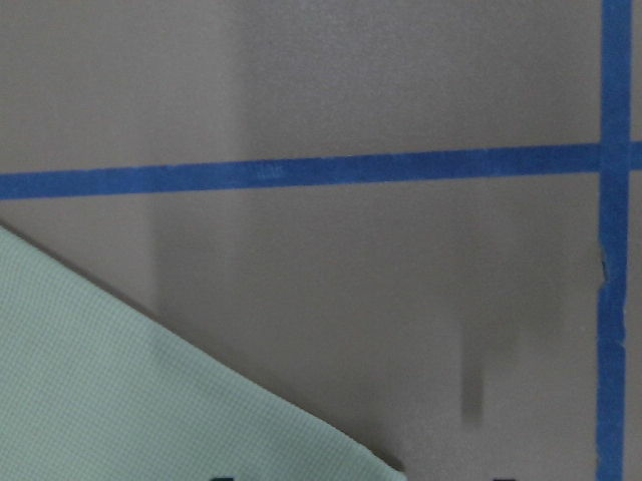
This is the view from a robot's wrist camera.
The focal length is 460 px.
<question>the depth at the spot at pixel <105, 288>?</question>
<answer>That's 18.0 cm.</answer>
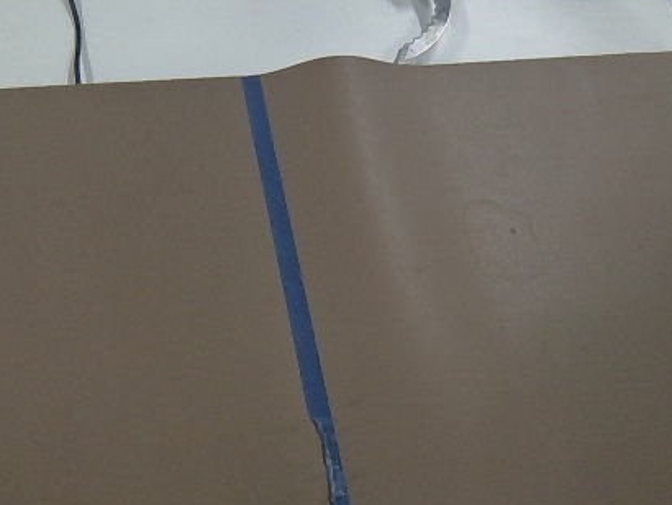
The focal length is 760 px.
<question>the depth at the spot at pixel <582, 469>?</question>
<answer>That's 33.9 cm.</answer>
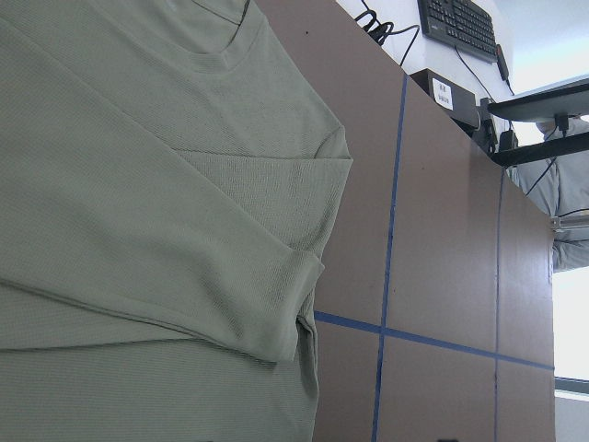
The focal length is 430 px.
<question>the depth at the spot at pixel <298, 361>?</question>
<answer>That's 45.0 cm.</answer>
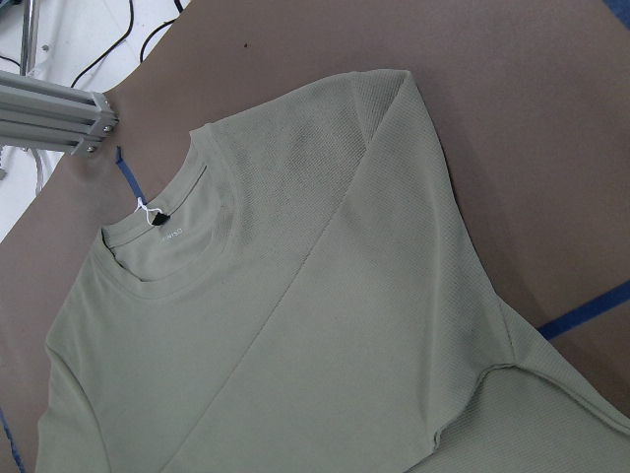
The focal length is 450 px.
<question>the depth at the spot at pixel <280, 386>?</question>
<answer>That's 39.7 cm.</answer>
